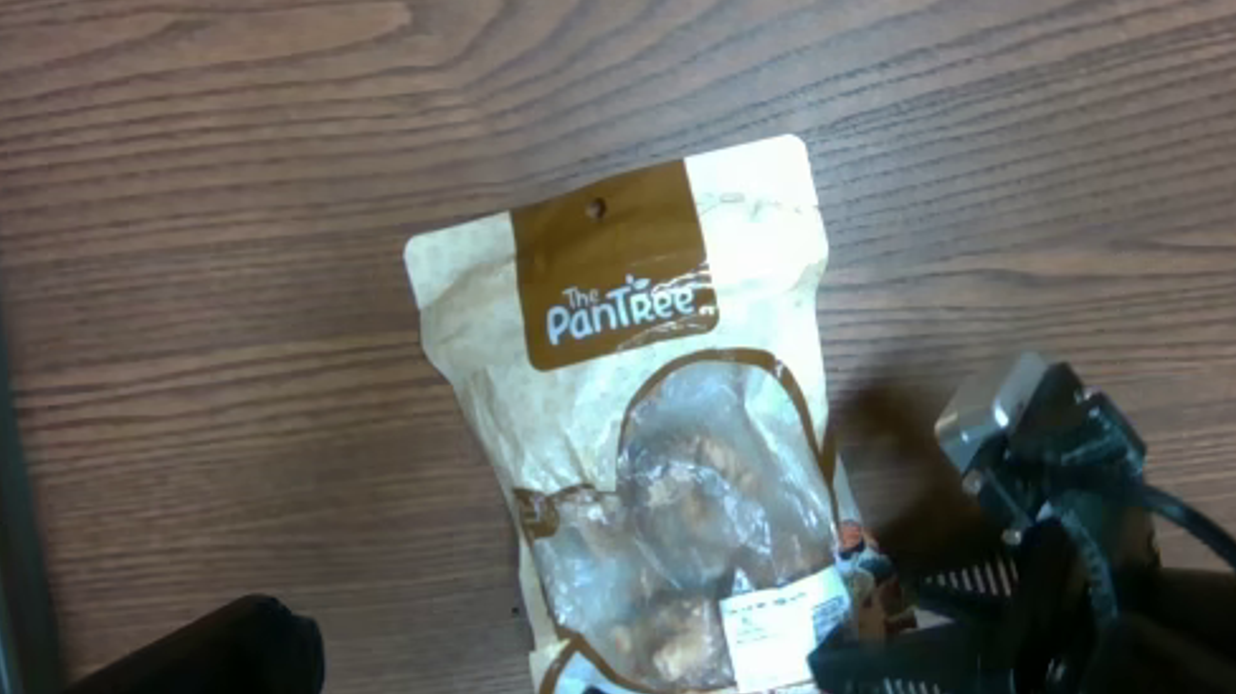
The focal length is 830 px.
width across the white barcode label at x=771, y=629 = 46 mm
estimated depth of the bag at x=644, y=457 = 300 mm
